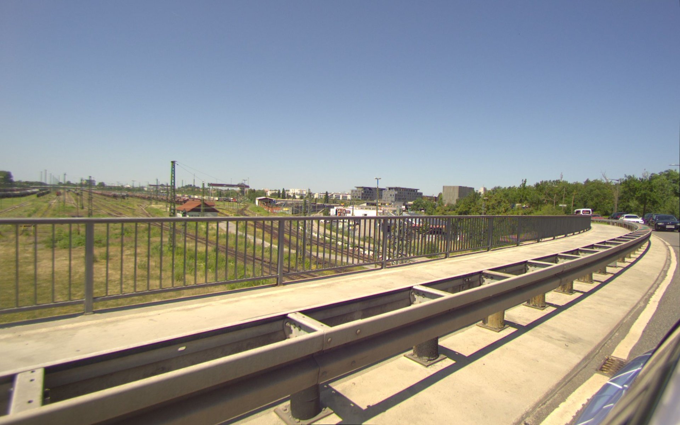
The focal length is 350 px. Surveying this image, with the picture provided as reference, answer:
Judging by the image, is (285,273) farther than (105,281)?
Yes

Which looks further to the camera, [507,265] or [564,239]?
[564,239]

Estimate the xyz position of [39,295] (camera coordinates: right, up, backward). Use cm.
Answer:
(-2636, -749, -3135)

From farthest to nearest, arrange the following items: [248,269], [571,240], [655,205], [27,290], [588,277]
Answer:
1. [655,205]
2. [248,269]
3. [27,290]
4. [571,240]
5. [588,277]

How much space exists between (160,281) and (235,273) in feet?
25.4

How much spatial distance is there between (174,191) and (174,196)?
0.74m

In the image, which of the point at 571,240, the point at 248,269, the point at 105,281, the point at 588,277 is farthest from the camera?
the point at 248,269

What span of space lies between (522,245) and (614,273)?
394cm

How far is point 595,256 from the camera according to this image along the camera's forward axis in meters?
5.45

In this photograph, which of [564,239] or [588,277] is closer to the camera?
[588,277]

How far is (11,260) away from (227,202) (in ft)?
94.3

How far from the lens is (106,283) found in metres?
36.3

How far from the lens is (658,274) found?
785 centimetres

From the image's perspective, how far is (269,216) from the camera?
16.6 ft

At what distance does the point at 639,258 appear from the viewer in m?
10.0

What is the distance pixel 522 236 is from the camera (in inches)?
465

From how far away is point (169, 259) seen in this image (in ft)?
162

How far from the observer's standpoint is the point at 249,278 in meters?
37.8

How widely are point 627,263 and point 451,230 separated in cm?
484

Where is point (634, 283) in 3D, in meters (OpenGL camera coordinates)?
(5.68, -1.37, -6.68)

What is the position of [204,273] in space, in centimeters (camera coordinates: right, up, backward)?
(-1492, -714, -3991)

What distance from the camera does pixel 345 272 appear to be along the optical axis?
47856 millimetres

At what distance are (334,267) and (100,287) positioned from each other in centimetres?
2799
